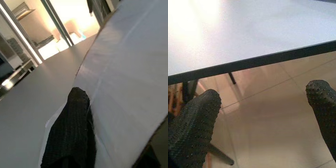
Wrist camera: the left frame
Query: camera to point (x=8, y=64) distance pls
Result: 111.3cm
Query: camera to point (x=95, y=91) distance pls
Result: 9.2cm
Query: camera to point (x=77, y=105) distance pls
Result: 7.1cm
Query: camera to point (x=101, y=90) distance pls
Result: 8.7cm
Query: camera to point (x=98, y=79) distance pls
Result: 10.0cm
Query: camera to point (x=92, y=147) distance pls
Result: 6.5cm
